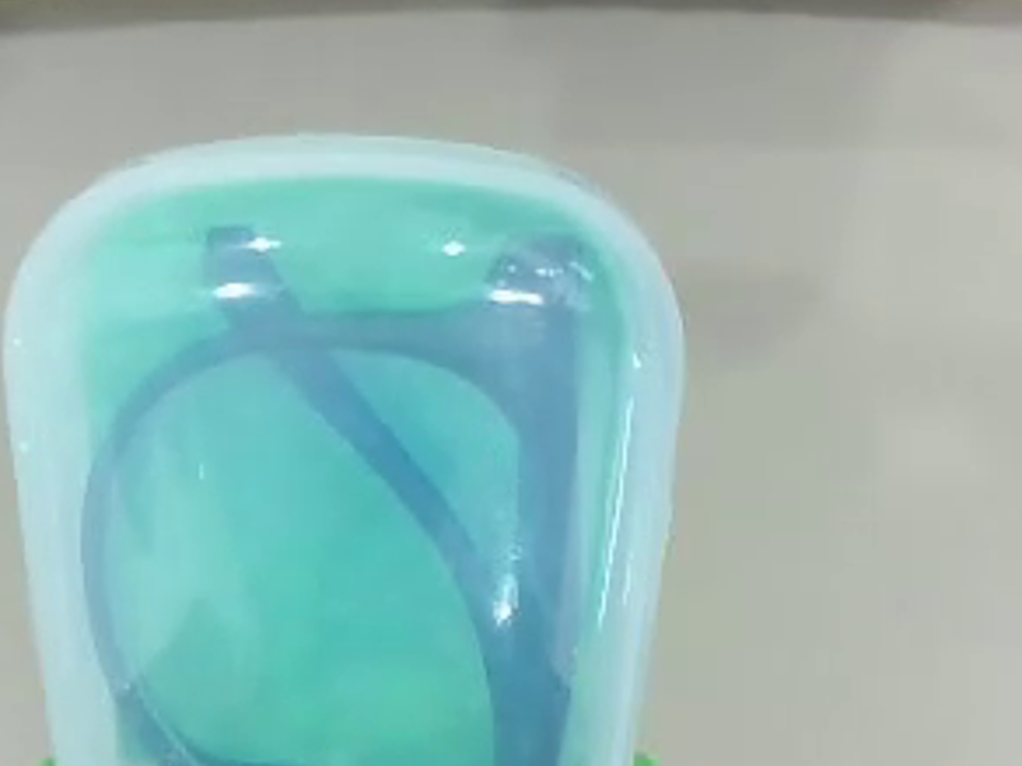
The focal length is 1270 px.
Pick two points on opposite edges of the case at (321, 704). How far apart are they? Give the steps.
Actual size ~ 5.6 cm
Edge pixels: (45, 709), (640, 699)
Apparent size = sqrt((640 - 45)**2 + (709 - 699)**2) = 595 px
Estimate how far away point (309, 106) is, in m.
0.258
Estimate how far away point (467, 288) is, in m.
0.104
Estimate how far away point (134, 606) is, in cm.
11.1
